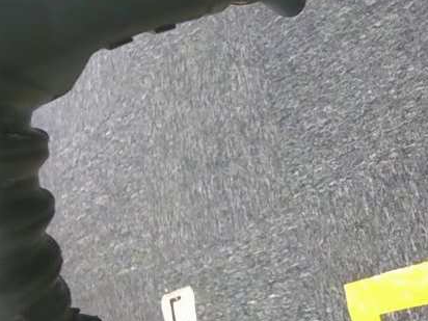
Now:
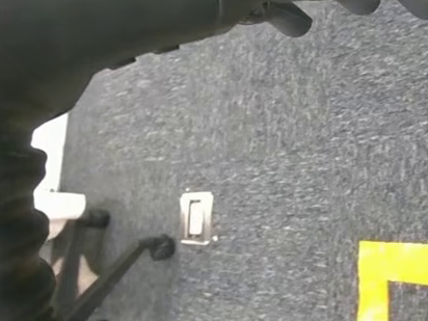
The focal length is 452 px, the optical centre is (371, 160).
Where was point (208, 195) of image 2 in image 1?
[187, 289]
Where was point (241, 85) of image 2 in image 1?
[198, 173]
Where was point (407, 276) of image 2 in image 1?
[397, 304]
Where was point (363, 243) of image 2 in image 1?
[347, 286]
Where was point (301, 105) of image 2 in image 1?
[258, 174]
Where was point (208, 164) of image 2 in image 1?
[181, 258]
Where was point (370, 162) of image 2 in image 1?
[334, 207]
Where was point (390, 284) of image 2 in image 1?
[382, 317]
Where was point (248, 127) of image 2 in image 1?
[213, 210]
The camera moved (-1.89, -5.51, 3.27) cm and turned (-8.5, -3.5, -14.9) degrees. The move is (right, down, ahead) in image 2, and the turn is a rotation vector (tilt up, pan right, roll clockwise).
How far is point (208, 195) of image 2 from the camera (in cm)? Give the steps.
In image 1: (187, 289)
Lens distortion: small
Corrected for the turn = (187, 289) rotated by (8.5, 3.5, 14.9) degrees = (205, 172)
Disparity in y = 172 - 195 = -23 px
Pixels from centre = 172 - 160 = 12 px
Depth = (focal length * move down - pixels from centre * move ahead) / disparity = (452 * (-5.51) - 12 * 3.27) / (-23) = (-2490.52 - 39.24) / (-23) = -2529.76 / (-23) = 110.0 cm
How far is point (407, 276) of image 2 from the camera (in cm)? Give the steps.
In image 1: (397, 304)
Lens distortion: small
Corrected for the turn = (397, 304) rotated by (8.5, 3.5, 14.9) degrees = (395, 239)
Disparity in y = 239 - 276 = -37 px
Pixels from centre = 239 - 160 = 79 px
Depth = (focal length * move down - pixels from centre * move ahead) / disparity = (452 * (-5.51) - 79 * 3.27) / (-37) = (-2490.52 - 258.33) / (-37) = -2748.85 / (-37) = 74.3 cm
